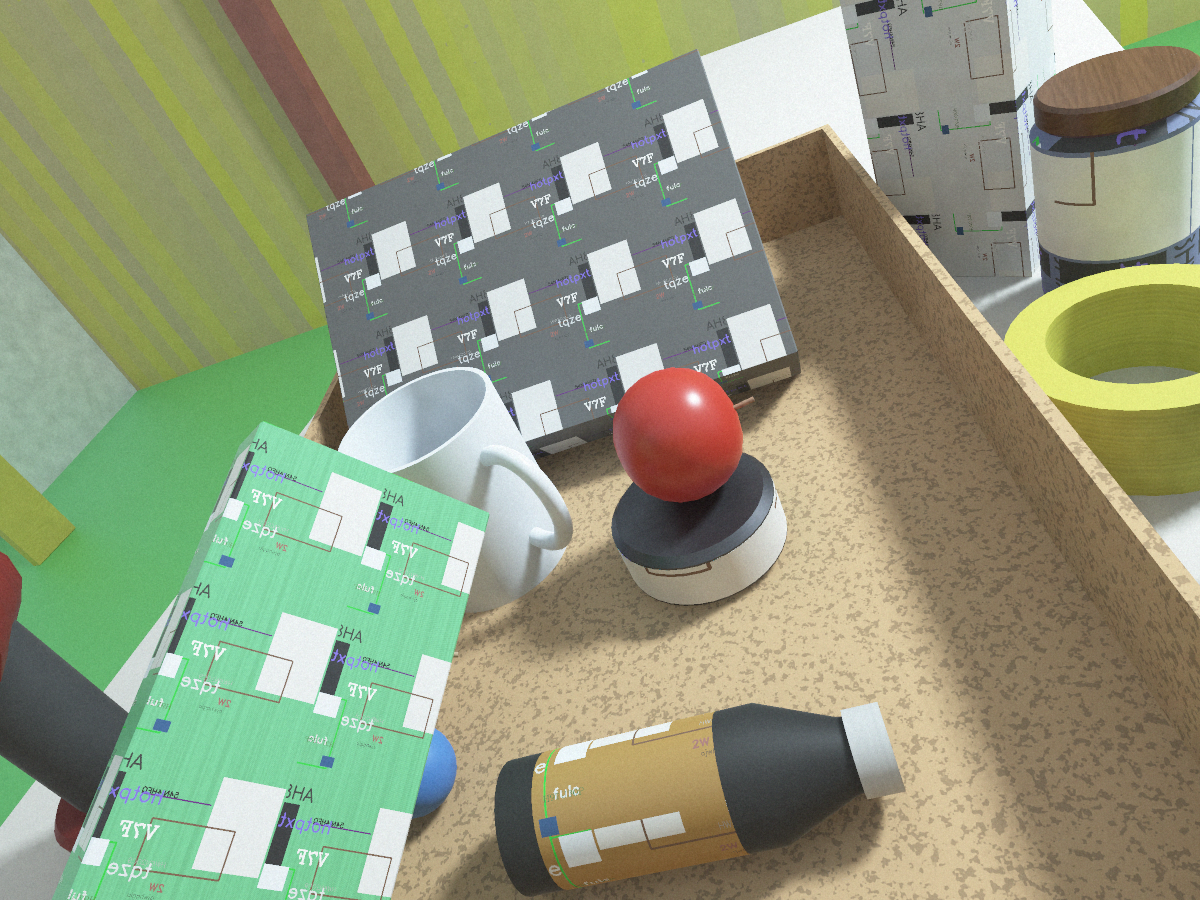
Kindly provide the distance between the box seen at [560, 263] and the can seen at [702, 538]. Reply in plain English.
My estimate is 22 cm.
Kindly provide the distance between pixel [1024, 417] and the bottle seen at [685, 793]. Reply in plain English.
My estimate is 20 cm.
Kindly provide the distance between the mug seen at [471, 474] and pixel [446, 698]. Reply in plain English.
My estimate is 11 cm.
Kindly provide the distance between pixel [41, 245] and pixel [1003, 96]. Reply in plain English.
My estimate is 377 cm.
Kindly provide the distance between pixel [694, 858] and pixel [884, 643]. Reply in plain English.
My estimate is 12 cm.
Can you see whether the box seen at [560, 263] or the bottle seen at [685, 793] is farther from the camera? Reply in plain English.
The farther one is the box.
Checking: how far is the can seen at [702, 538] from my camera right now? Reply in plain English.
Its depth is about 39 cm.
